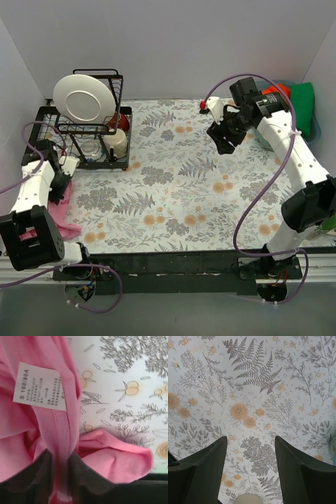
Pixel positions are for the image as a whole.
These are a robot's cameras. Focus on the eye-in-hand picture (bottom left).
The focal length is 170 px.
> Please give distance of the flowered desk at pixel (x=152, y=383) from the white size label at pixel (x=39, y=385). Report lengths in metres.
About 0.098 metres
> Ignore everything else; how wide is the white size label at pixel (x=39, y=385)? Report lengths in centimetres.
About 3.5 centimetres
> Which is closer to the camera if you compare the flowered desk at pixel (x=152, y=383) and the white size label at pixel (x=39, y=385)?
The white size label
